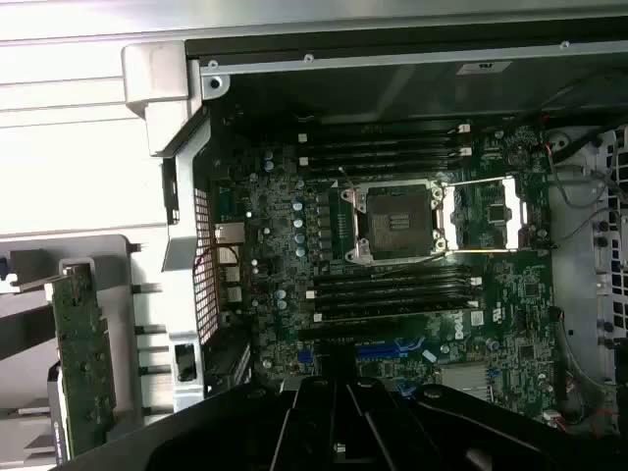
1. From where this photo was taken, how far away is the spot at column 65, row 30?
35.6 cm
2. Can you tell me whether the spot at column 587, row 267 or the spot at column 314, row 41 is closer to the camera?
The spot at column 314, row 41
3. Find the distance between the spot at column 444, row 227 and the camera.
34.6 cm
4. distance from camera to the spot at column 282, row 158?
34.6 cm
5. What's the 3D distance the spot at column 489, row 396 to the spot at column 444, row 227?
16.4 cm
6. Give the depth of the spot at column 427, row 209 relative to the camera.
35.0 cm
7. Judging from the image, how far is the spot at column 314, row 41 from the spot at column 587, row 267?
34.3 cm
